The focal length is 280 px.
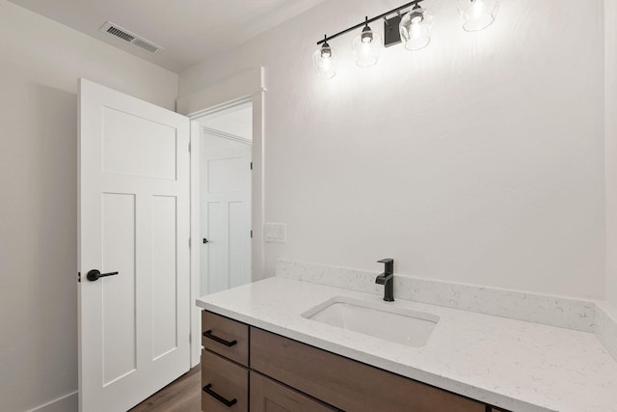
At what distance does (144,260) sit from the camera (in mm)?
1896

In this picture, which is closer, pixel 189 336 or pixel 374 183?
pixel 374 183

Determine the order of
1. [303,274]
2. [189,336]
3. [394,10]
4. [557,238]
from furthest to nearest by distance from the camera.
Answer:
[189,336]
[303,274]
[394,10]
[557,238]

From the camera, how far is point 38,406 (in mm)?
1607

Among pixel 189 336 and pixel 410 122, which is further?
pixel 189 336

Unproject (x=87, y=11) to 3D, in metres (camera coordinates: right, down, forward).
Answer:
(-1.29, -1.14, 1.63)

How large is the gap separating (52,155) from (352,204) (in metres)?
1.83

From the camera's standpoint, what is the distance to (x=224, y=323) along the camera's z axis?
1.14 metres

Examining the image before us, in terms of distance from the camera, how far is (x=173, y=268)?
82.7 inches

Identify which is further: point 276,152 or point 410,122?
point 276,152

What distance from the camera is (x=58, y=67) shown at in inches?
68.3

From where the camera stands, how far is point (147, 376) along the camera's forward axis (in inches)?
73.7

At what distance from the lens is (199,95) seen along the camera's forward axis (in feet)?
7.13

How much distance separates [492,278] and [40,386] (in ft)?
8.07

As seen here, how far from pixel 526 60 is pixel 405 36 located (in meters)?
0.45

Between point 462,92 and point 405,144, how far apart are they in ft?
0.96

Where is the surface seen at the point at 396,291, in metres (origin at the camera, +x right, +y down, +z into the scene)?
(0.40, 0.39, 1.27)

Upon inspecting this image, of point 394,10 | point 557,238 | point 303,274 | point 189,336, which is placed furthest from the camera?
point 189,336

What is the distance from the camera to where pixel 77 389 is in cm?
178

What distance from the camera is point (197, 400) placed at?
186 cm

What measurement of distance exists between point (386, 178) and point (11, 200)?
2.04 metres

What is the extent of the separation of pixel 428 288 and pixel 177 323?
185 cm

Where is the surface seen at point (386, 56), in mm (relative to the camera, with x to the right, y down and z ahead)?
(370, -713, 1332)
